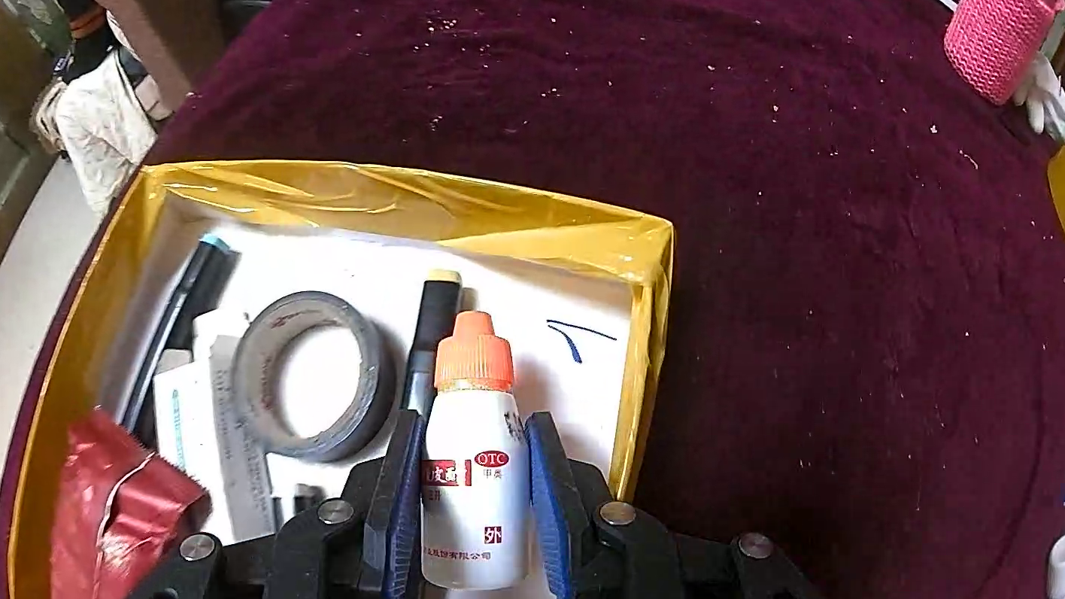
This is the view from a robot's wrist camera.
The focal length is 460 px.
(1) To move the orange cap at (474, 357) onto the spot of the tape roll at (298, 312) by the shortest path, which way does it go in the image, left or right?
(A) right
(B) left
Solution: B
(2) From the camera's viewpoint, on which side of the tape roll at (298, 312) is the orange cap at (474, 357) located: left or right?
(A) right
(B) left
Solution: A
